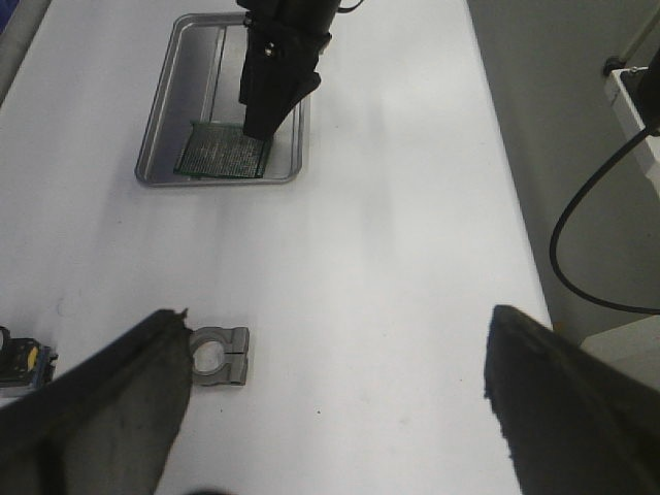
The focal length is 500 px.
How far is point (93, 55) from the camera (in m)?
0.548
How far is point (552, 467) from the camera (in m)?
0.084
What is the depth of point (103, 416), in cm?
7.6
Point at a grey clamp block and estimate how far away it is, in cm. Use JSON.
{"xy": [219, 350], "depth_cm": 36.1}
